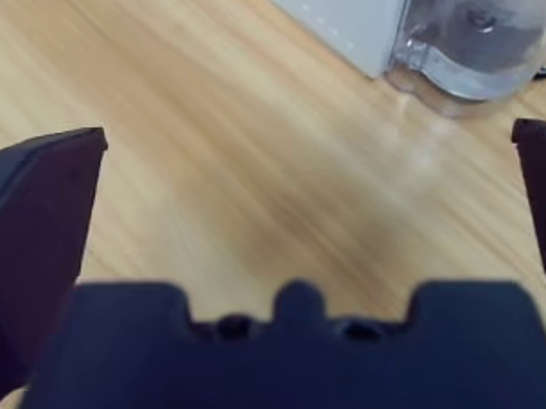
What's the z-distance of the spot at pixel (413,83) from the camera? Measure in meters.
about 0.301 m
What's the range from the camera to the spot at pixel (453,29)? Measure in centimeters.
about 24.0 cm
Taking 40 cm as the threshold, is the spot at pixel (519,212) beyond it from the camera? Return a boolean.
false
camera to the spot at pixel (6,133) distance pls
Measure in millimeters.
about 317 mm
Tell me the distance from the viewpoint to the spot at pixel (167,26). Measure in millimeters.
about 334 mm
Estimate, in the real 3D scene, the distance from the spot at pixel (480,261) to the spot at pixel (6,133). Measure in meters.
about 0.277 m
